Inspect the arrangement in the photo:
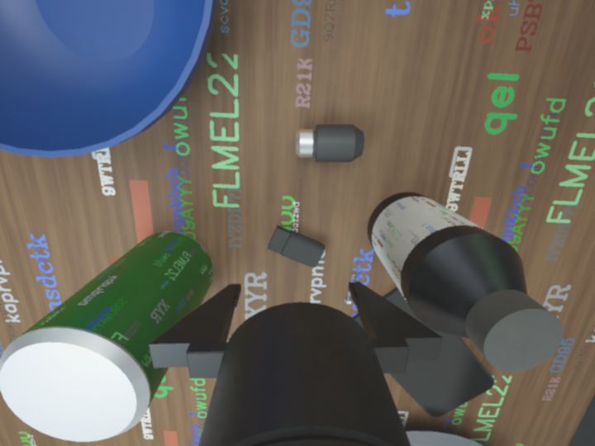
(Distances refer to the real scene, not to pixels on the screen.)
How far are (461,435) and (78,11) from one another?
1.630ft

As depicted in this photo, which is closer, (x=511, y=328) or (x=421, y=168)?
(x=511, y=328)

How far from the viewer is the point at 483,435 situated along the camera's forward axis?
0.315 meters

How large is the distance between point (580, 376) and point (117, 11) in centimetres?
49.6

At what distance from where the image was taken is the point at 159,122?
0.207 meters

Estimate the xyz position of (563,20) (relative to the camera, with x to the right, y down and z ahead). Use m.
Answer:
(0.173, -0.132, 0.189)

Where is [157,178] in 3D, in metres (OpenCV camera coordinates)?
(-0.106, -0.033, 0.220)

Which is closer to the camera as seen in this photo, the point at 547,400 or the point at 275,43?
the point at 275,43

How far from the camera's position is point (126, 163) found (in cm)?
21.6

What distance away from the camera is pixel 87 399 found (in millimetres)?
129

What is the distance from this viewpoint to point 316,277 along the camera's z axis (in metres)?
0.249

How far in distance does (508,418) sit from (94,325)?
15.50 inches

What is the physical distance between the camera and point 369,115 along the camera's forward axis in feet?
0.678

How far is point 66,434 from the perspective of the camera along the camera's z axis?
13.6 cm

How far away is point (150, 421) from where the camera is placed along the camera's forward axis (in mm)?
302

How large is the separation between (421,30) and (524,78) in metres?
0.081

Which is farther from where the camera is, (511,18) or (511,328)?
(511,18)

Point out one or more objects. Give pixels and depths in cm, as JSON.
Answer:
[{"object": "can", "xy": [105, 342], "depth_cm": 12.3}, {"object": "bottle", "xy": [463, 281], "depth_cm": 13.0}, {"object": "plug", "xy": [296, 246], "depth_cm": 22.5}, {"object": "phone", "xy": [444, 375], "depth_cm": 27.6}, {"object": "bolt", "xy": [348, 298], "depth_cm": 25.1}]
